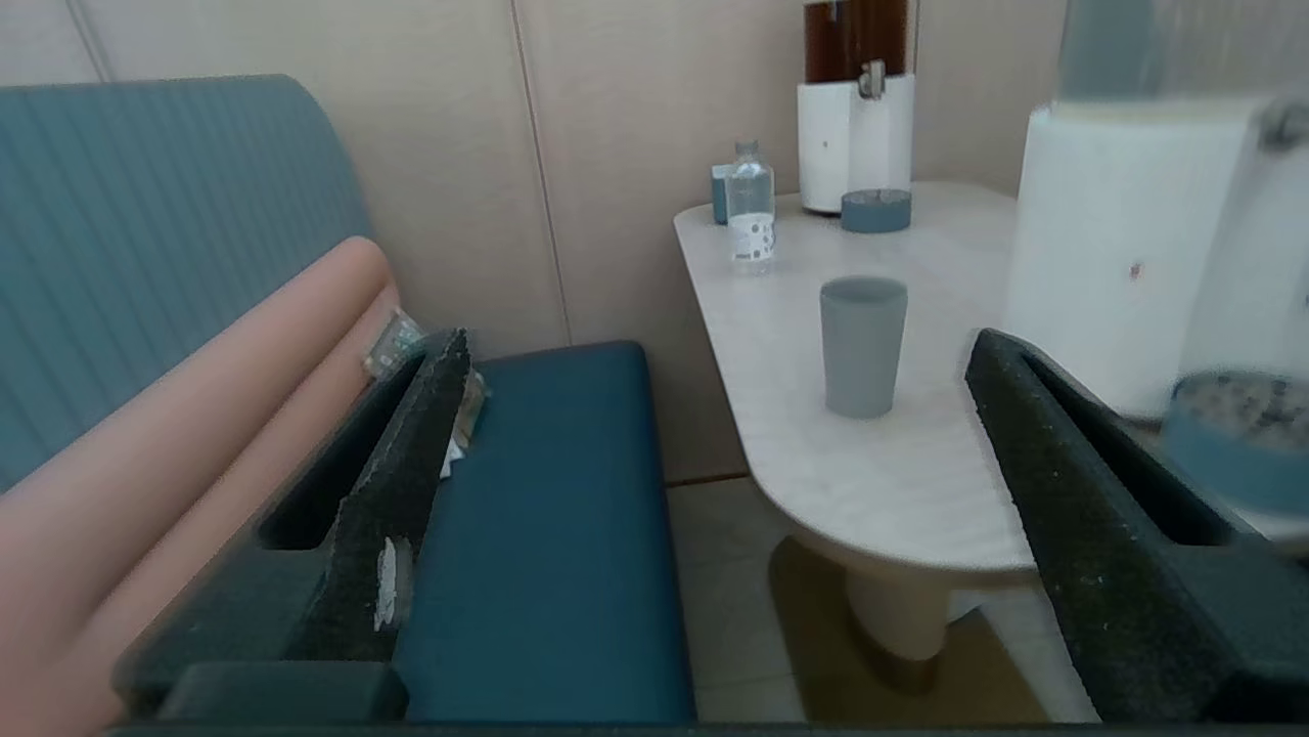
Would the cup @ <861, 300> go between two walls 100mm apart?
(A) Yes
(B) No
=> (A)
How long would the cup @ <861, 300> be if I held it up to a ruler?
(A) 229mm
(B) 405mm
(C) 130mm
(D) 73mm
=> (C)
